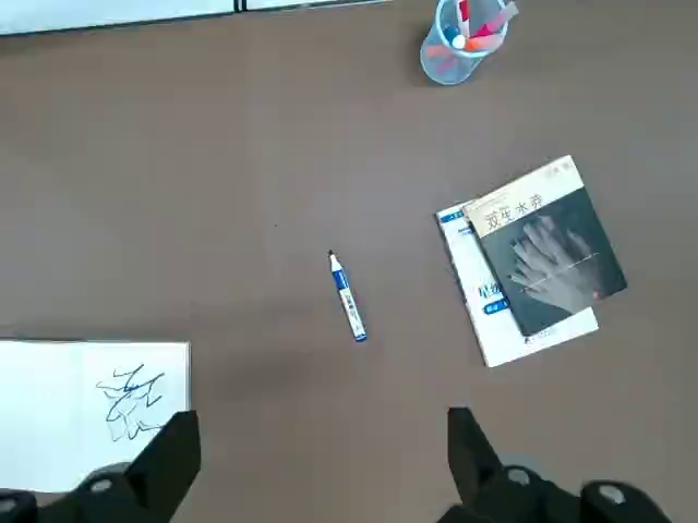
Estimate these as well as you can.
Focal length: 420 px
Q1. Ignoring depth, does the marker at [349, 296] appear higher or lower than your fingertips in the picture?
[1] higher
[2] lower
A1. [1]

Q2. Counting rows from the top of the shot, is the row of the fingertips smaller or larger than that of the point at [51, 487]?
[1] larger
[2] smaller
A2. [2]

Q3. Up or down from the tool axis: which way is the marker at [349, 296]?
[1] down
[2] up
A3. [1]

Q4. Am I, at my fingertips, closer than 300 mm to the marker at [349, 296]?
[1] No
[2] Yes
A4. [1]

